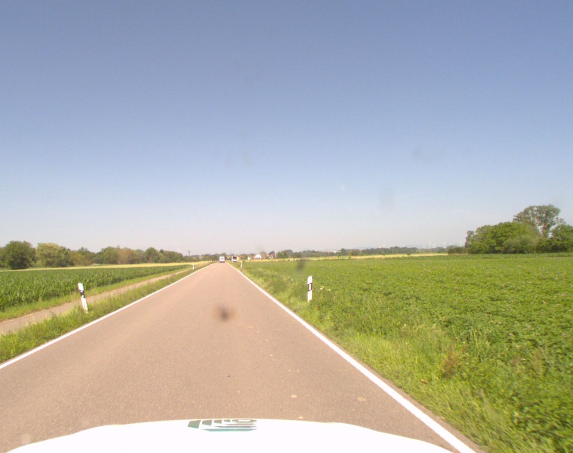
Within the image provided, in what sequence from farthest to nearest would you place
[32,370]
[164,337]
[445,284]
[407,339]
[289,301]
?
[445,284]
[289,301]
[164,337]
[407,339]
[32,370]

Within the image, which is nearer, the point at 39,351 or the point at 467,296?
the point at 39,351

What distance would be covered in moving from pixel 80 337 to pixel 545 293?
51.6 feet

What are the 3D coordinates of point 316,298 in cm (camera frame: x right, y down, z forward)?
(79, 209, 1267)

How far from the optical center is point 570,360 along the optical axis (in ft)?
17.9

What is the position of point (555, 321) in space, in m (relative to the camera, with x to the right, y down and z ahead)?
(4.99, 1.83, 8.94)

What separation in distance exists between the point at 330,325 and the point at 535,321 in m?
3.99

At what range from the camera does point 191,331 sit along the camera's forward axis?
8590 mm

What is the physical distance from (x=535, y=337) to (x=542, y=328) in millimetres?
1097

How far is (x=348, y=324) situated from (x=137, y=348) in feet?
13.1

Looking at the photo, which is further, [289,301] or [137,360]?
[289,301]

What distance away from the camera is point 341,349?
7241 mm

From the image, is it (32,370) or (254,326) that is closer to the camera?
(32,370)

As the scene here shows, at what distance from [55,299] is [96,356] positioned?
613 inches

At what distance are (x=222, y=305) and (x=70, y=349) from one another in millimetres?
6672

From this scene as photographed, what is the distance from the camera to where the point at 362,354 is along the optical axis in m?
6.85

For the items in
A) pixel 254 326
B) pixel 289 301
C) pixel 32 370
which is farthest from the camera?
pixel 289 301

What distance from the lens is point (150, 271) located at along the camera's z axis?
5018 cm

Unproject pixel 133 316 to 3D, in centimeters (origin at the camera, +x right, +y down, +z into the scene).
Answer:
(-447, 256, 1159)

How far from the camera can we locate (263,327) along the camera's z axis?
30.7 ft

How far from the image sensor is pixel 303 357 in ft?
21.4

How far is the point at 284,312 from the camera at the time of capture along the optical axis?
40.1 ft

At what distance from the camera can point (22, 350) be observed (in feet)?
23.4
